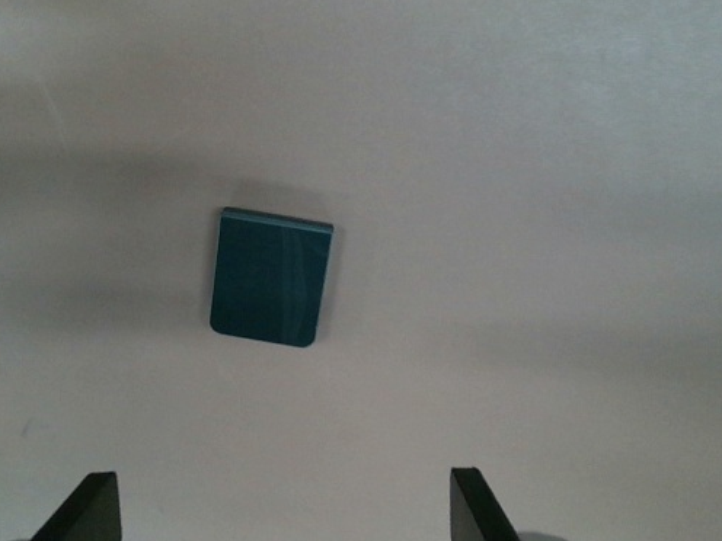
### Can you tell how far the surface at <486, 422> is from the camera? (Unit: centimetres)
40.5

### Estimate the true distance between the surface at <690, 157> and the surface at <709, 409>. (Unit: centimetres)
17.6

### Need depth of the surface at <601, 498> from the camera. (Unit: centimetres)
42.2

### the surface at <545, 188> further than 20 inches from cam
No

